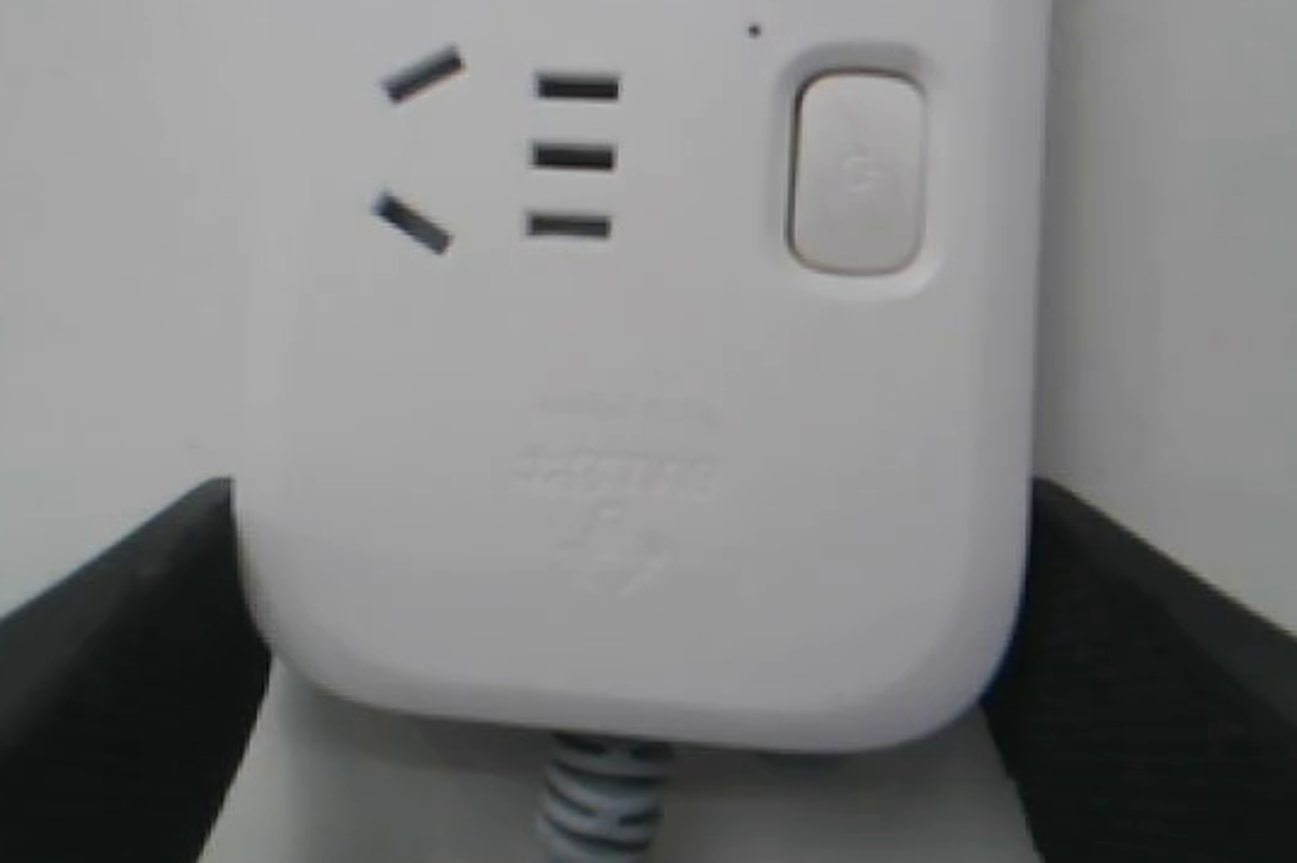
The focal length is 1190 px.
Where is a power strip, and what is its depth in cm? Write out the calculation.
Pixel: (650, 236)
Opposite edges: (263, 232), (1036, 265)
Size in pixels = √((1036 - 263)² + (265 - 232)²) = 774 px
Actual size ≈ 6.8 cm
Distance = focal length · actual size / size in pixels = 1190 · 6.8 / 774 = 10.5 cm
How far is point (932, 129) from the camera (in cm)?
10.3
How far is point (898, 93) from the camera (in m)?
0.103
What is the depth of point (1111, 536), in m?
0.103
